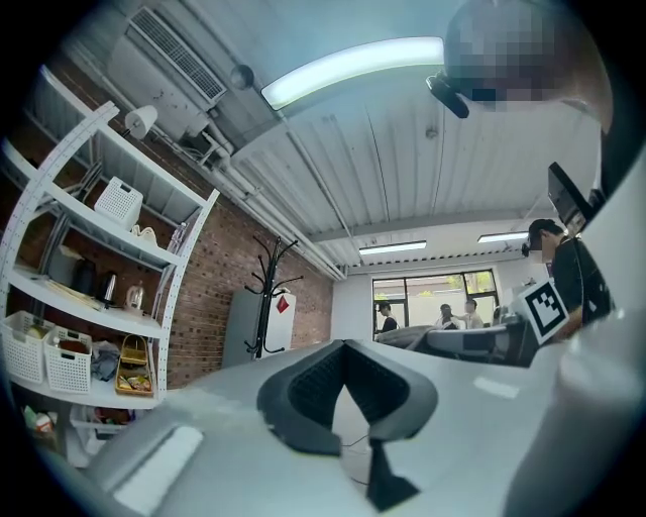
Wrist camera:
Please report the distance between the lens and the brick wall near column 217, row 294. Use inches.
~57 inches
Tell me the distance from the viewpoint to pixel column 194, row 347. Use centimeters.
~109 centimeters
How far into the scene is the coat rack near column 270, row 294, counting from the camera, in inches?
~33 inches
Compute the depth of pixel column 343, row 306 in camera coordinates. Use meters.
~4.04 meters
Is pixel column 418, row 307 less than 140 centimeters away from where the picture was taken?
no
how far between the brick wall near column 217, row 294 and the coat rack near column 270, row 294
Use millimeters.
~1058 millimeters
